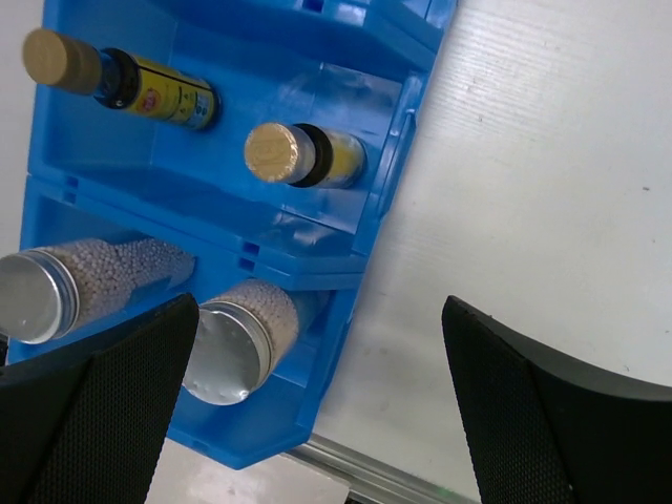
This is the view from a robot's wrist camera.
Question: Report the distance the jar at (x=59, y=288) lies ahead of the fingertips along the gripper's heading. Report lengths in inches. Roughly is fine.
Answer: about 2 inches

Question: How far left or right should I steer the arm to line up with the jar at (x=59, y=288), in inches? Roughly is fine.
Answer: left: 6 inches

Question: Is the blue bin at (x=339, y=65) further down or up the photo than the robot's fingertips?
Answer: up

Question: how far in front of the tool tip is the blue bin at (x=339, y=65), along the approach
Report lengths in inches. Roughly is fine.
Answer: about 9 inches

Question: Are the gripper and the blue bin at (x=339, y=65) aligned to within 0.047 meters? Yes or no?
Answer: yes

